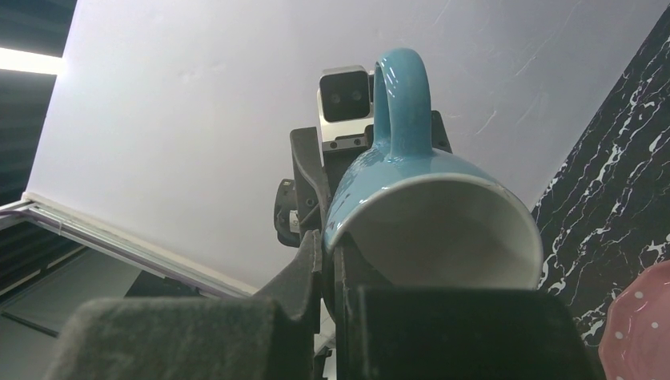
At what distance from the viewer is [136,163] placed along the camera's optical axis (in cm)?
71.9

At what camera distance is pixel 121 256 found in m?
0.73

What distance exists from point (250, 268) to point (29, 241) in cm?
319.4

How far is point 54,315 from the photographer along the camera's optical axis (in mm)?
2811

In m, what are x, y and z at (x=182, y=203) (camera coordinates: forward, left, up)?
(0.739, 0.325, -0.028)

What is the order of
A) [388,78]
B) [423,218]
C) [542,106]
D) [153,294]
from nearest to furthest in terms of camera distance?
[388,78] → [423,218] → [542,106] → [153,294]

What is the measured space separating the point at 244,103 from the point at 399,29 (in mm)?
326

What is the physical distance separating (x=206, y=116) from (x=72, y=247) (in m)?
3.65

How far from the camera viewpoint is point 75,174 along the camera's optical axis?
0.73m

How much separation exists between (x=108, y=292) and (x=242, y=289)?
3.11 m

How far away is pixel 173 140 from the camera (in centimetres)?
70.5

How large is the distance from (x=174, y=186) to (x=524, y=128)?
72.6 cm

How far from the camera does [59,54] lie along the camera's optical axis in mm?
2202

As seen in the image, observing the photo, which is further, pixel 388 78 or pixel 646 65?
pixel 646 65

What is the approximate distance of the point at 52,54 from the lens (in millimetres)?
2157

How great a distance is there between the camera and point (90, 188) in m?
0.73

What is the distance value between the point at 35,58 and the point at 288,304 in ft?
9.04

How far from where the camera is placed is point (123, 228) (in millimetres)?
756

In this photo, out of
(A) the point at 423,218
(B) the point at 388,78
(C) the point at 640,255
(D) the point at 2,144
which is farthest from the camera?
(D) the point at 2,144

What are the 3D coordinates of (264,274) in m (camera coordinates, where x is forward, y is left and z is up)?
(0.778, 0.158, -0.190)

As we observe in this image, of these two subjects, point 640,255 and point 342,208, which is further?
point 640,255

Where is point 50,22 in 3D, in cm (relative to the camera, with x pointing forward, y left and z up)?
(207.6, 170.7, 99.9)
